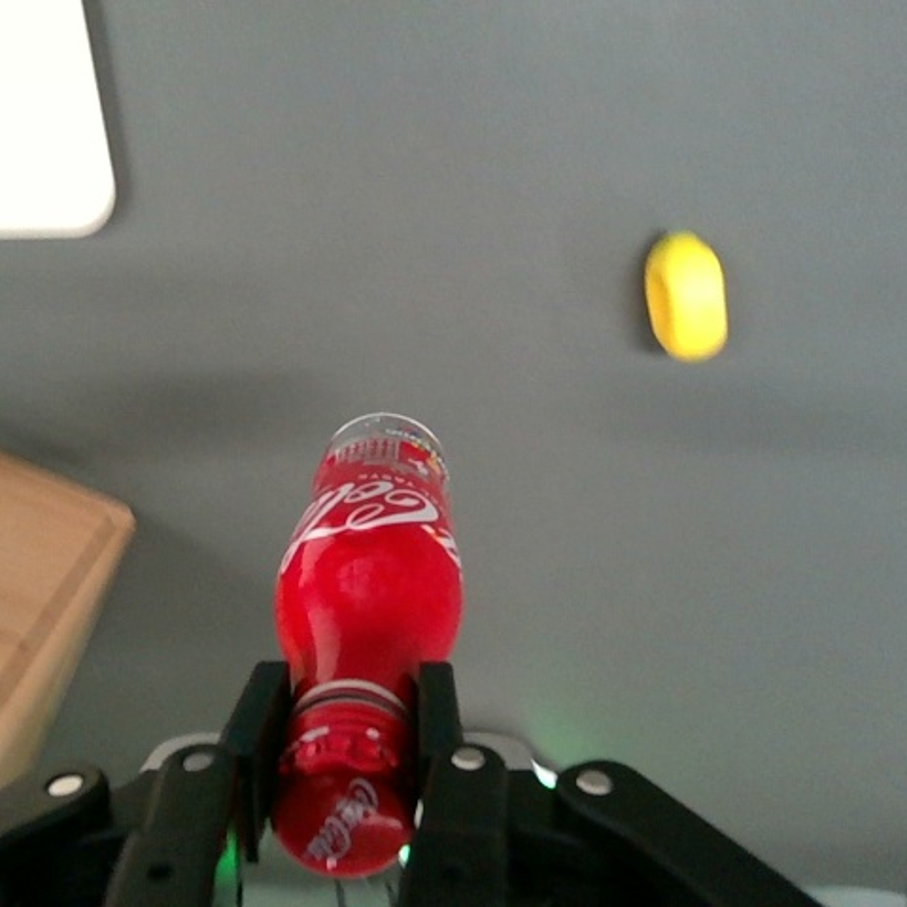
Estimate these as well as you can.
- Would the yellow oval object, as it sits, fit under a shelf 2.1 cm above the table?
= no
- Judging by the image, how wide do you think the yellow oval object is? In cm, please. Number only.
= 4.8
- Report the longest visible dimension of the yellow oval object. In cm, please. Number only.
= 8.4
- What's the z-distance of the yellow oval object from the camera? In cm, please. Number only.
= 46.3
